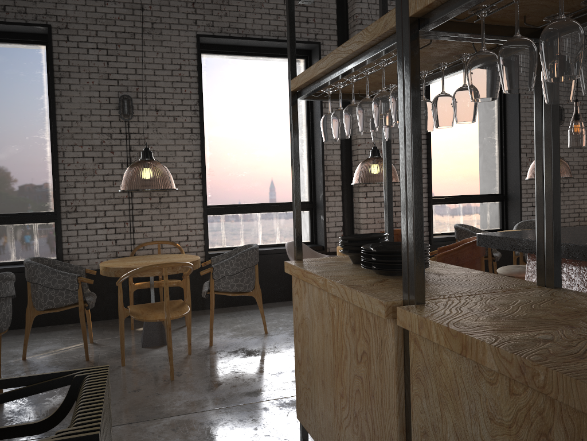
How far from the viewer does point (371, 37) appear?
6.19 feet

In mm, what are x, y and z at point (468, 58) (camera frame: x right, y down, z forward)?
(700, -605, 2038)

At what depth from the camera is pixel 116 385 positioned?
3.86 meters

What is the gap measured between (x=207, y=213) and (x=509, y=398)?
5568 millimetres

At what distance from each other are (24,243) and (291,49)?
4.59m

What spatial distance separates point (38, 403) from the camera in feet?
11.7

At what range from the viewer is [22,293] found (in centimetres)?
562

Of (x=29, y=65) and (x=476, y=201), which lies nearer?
(x=29, y=65)

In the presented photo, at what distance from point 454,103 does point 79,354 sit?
407 cm

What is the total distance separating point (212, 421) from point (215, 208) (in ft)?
11.9

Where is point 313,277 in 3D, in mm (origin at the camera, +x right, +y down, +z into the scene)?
(93, 313, 2380)

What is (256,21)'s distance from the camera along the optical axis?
21.0 feet

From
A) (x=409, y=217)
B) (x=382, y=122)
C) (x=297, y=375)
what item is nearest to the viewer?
(x=409, y=217)

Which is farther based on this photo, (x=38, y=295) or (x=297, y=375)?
(x=38, y=295)

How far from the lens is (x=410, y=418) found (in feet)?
5.69

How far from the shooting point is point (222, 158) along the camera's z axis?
6.62 m

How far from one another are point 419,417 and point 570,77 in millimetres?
1087

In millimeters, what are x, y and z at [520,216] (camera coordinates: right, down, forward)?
(3447, 92, 7709)

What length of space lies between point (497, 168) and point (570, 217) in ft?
4.74

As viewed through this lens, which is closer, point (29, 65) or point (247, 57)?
point (29, 65)

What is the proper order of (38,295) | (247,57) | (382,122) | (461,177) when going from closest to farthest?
1. (382,122)
2. (38,295)
3. (247,57)
4. (461,177)

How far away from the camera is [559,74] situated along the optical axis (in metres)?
1.22

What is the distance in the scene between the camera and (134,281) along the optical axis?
19.7 feet
